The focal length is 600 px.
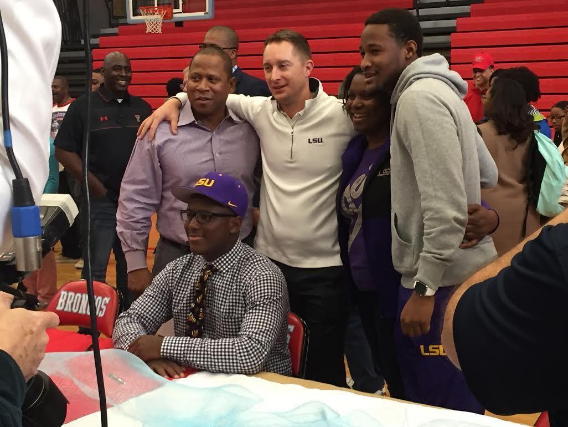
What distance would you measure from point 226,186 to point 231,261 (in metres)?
0.32

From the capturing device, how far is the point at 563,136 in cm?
479

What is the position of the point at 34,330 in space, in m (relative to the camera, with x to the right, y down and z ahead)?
(-0.32, 0.15, 0.76)

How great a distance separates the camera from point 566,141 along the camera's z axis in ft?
14.4

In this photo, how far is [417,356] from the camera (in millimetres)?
2062

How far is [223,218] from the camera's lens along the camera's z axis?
2324 millimetres

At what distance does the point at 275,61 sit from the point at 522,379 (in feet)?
6.72

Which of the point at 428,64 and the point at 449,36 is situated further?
the point at 449,36

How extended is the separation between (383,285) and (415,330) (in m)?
0.29

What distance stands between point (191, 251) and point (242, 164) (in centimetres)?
54

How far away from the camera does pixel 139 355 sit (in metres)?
1.98

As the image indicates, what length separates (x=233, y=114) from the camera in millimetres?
2717

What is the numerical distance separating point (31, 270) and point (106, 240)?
3419 millimetres

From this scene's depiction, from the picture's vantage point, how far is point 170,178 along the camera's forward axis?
2621 mm

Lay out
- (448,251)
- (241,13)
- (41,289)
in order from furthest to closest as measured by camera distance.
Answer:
(241,13) > (41,289) > (448,251)

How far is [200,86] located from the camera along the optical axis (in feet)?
8.52

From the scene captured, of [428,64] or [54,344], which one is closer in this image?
[428,64]

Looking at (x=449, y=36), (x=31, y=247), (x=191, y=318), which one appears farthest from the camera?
(x=449, y=36)

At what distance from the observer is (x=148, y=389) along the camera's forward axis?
1.67 metres

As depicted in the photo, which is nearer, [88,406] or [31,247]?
[31,247]

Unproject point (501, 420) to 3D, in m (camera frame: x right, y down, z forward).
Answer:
(0.56, 0.53, 1.52)

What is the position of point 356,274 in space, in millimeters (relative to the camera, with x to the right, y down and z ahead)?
(282, 237, 2326)

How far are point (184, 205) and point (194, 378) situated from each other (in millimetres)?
954
